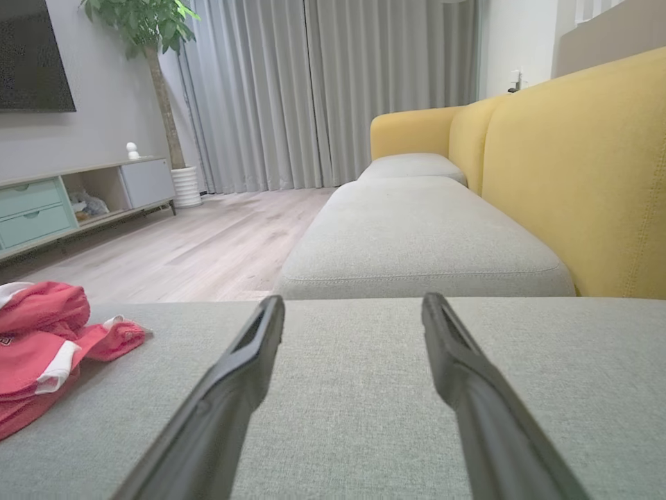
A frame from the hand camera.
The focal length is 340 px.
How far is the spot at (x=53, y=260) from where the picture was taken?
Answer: It's roughly 2.13 meters from the lens.
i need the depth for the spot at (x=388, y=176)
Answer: Roughly 1.78 meters.
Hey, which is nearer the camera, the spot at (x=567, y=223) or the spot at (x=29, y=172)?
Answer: It's the spot at (x=567, y=223).
